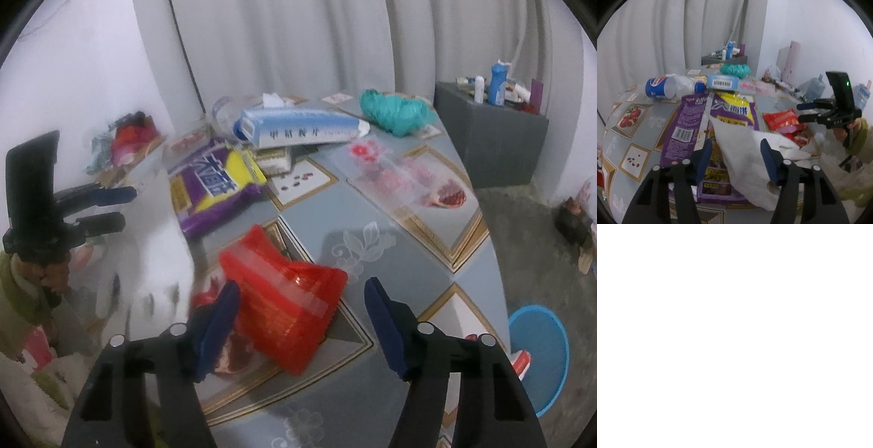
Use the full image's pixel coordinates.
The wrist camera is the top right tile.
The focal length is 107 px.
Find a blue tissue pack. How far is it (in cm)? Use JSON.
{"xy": [723, 83], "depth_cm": 24.9}
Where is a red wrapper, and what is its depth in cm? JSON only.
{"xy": [783, 119], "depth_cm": 22.0}
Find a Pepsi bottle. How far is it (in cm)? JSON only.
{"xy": [666, 88], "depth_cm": 23.4}
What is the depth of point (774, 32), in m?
1.131
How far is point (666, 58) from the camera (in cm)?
77.5
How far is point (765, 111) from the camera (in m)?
0.271
